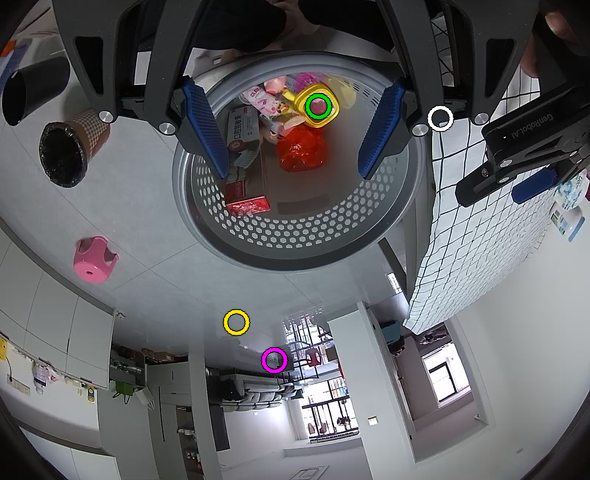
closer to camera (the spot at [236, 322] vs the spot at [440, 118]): the spot at [440, 118]
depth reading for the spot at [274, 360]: 11.9 ft
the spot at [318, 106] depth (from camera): 1.1 ft
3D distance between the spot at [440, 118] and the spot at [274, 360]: 14.3 ft
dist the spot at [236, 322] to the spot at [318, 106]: 7.2 ft
